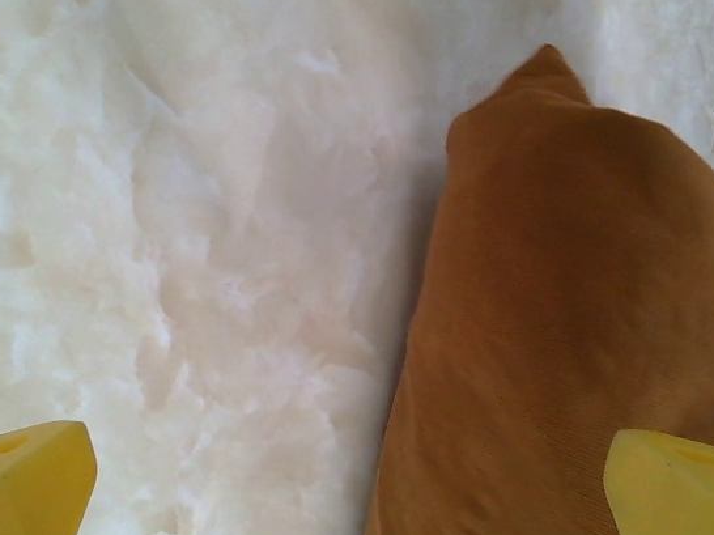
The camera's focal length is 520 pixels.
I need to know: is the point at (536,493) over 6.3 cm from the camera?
yes
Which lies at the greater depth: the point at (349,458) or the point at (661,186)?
the point at (349,458)
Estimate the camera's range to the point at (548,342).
15.3 cm
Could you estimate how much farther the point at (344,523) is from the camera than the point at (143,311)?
6.3 cm
